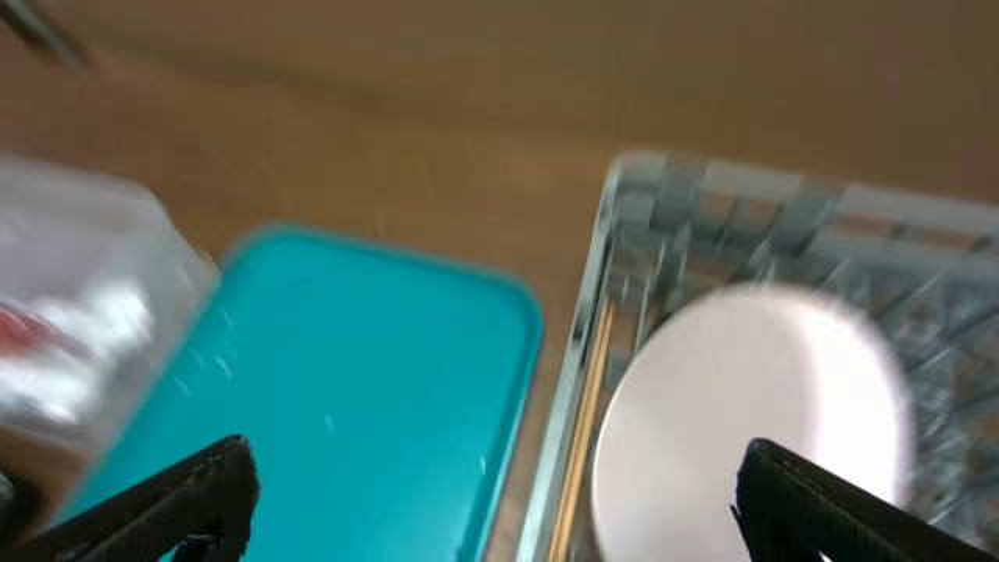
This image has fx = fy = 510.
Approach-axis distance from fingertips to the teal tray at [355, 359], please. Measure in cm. 28.9 cm ahead.
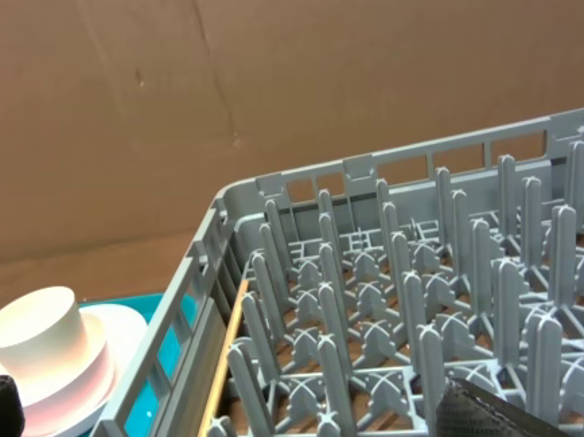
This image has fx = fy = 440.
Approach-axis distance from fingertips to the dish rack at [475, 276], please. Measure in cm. 21.1 cm ahead.
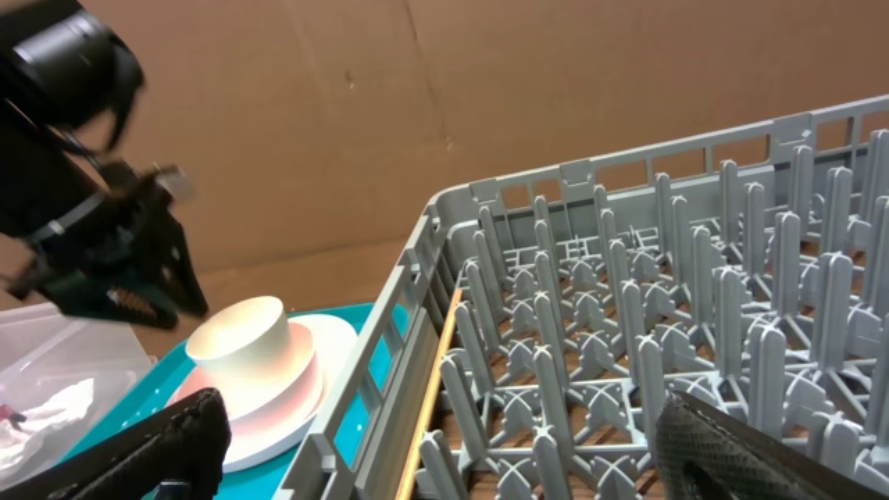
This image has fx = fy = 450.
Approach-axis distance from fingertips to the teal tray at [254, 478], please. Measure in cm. 15.5 cm ahead.
